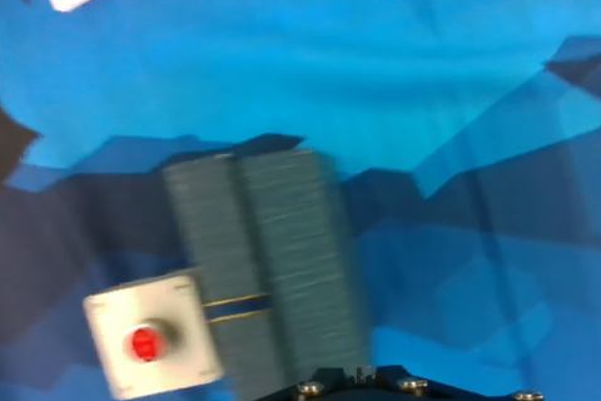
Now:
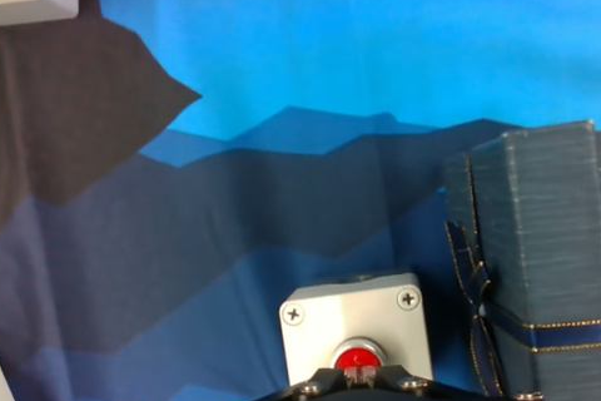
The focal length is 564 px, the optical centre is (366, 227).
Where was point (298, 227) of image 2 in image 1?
[133, 233]
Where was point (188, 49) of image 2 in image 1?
[29, 98]
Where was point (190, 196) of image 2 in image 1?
[47, 215]
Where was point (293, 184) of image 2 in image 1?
[124, 199]
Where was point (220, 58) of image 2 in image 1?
[54, 102]
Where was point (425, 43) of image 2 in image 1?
[212, 73]
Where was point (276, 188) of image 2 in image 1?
[111, 203]
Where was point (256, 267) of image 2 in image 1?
[104, 268]
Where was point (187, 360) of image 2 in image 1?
[63, 345]
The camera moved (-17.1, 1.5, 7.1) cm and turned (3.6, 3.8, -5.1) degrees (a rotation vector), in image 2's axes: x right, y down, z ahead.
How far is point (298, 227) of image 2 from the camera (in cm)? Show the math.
In image 1: (133, 233)
Lens distortion: small
With the camera's turn undone = (133, 233) rotated by (-3.6, -3.8, 5.1) degrees = (86, 246)
Disparity in x = 86 - 298 = -212 px
Pixels from centre = 86 - 366 = -280 px
Depth = (focal length · move right - pixels from centre · move ahead) / disparity = (564 · (-17.1) - (-280) · 7.1) / (-212) = (-9644.4 - (-1988)) / (-212) = -7656.4 / (-212) = 36.1 cm
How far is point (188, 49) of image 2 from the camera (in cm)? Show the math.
In image 1: (29, 98)
Lens distortion: small
With the camera's turn undone = (29, 98) rotated by (-3.6, -3.8, 5.1) degrees = (-7, 98)
Disparity in x = -7 - 188 = -195 px
Pixels from centre = -7 - 366 = -373 px
Depth = (focal length · move right - pixels from centre · move ahead) / disparity = (564 · (-17.1) - (-373) · 7.1) / (-195) = (-9644.4 - (-2648.3)) / (-195) = -6996.1 / (-195) = 35.9 cm
